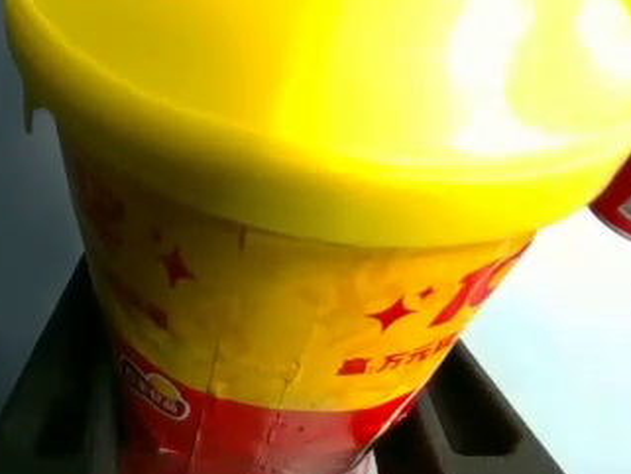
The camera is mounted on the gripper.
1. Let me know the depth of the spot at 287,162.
Its depth is about 50 millimetres.
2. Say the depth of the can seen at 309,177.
The depth is 50 millimetres.
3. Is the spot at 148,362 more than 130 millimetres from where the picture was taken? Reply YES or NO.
NO
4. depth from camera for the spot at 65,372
Approximately 83 millimetres.
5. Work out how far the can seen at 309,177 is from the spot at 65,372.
It comes to 52 millimetres.
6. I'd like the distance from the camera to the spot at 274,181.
Maybe 51 millimetres.
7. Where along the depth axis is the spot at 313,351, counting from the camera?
Estimated at 67 millimetres.
